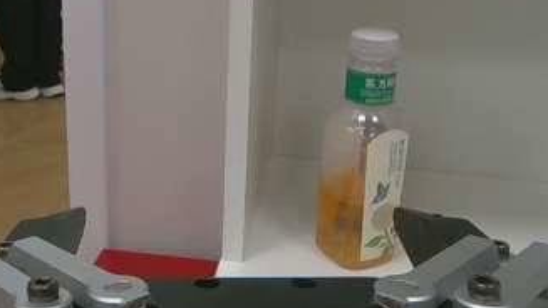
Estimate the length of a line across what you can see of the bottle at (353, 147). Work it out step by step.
Actual size: about 6.7 cm
Opposite edges: (324, 145), (406, 152)
Apparent size = sqrt((406 - 324)^2 + (152 - 145)^2) = 82 px
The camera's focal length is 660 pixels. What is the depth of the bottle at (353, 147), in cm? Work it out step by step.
Distance = focal length * actual size / apparent size = 660 * 6.7 / 82 = 53.9 cm
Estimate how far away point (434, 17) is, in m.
0.716
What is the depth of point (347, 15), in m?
0.735
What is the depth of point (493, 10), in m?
0.702
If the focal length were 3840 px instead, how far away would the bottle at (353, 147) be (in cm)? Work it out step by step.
Distance = focal length * actual size / apparent size = 3840 * 6.7 / 82 = 313.8 cm
